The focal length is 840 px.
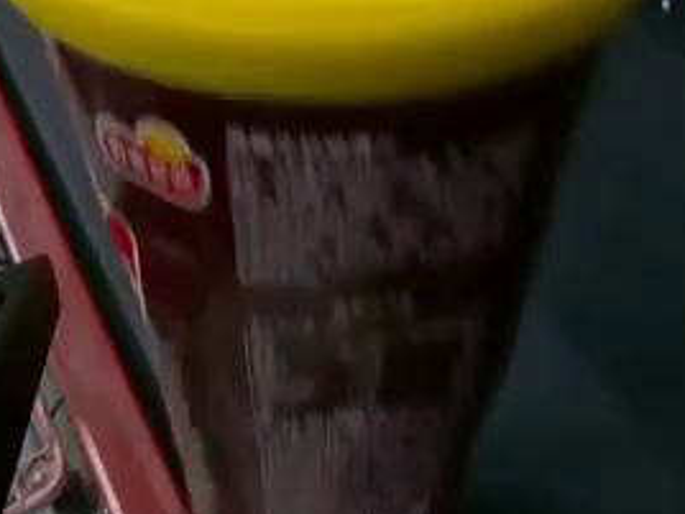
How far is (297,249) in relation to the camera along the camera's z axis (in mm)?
88

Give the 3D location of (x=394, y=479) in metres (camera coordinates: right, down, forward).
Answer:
(0.008, 0.033, 0.124)

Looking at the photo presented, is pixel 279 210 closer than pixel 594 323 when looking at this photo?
Yes

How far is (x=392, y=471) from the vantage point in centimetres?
12.2

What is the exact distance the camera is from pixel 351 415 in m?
0.110

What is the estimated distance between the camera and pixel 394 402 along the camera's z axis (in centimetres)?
10.9

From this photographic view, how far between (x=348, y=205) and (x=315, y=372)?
0.091ft

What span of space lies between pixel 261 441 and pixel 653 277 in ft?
0.785

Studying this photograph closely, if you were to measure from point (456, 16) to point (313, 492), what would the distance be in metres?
0.078

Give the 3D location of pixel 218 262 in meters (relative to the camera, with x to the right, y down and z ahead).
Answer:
(-0.013, 0.001, 0.092)

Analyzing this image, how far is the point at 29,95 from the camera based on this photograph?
377mm

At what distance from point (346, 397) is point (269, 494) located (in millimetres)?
29

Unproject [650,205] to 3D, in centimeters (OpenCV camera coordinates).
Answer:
(12.4, -2.0, 34.4)

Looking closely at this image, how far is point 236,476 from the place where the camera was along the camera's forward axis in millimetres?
127

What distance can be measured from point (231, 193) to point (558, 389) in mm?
223

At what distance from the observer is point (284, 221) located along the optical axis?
8.5 cm

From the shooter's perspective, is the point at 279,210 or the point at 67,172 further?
the point at 67,172

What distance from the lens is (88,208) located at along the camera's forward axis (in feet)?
1.096

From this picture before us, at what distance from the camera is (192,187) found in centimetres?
8.4
